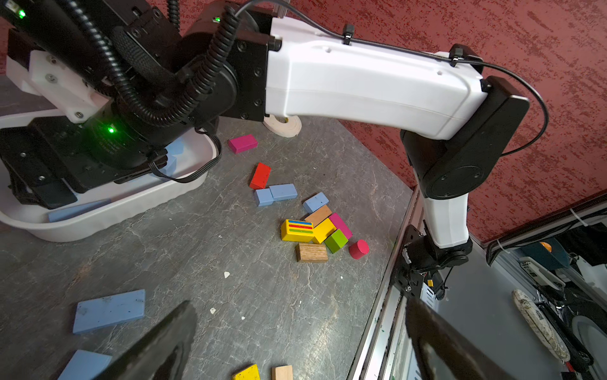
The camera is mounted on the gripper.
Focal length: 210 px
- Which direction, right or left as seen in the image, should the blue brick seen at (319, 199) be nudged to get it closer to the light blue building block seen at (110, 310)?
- left
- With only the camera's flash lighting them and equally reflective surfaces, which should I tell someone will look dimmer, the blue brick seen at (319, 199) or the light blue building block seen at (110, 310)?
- the blue brick
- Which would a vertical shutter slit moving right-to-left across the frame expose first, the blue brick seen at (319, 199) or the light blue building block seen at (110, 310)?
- the blue brick
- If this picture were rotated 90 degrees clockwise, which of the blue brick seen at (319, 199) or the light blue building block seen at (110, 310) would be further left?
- the light blue building block
